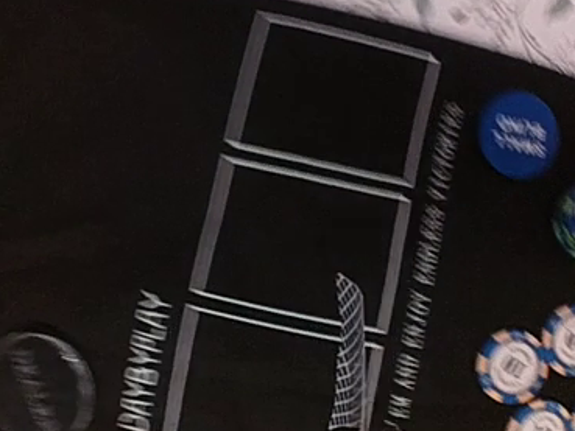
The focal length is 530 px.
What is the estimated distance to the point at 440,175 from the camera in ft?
0.888

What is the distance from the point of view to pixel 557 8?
0.297 metres

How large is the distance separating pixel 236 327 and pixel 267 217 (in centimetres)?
5.7

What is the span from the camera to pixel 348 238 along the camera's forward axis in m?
0.266

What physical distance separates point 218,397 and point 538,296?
0.175 meters

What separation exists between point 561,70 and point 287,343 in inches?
9.03

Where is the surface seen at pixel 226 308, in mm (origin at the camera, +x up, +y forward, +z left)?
(-46, 260, 30)

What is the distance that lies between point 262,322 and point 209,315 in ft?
0.087

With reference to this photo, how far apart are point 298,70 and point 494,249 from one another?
0.460ft

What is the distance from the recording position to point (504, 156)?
0.269m

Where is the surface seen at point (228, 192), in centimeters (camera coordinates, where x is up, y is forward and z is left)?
(1.2, 26.9, 3.0)

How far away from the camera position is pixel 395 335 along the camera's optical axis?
25.8 cm

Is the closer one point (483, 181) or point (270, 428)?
point (270, 428)

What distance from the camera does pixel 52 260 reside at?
0.264m

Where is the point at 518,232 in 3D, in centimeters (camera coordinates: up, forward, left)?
(-1.0, 26.7, -12.4)

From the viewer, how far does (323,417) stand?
0.250 meters

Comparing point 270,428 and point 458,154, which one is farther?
point 458,154

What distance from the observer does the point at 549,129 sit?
0.266 meters

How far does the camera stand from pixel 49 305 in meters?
0.260

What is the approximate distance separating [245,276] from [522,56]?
0.208 m
